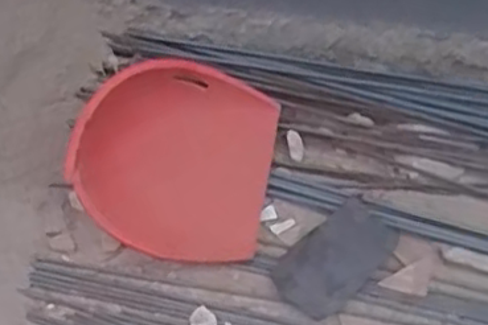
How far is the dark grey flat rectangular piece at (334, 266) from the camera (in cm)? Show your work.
Endpoints: (376, 215), (289, 304)
Real size ≈ 25.8 cm
Apparent size = √((376 - 289)² + (304 - 215)²) = 124 px
Focal length ≈ 810 px
Distance from the camera = focal length · real size / apparent size = 810 · 25.8 / 124 = 168.5 cm
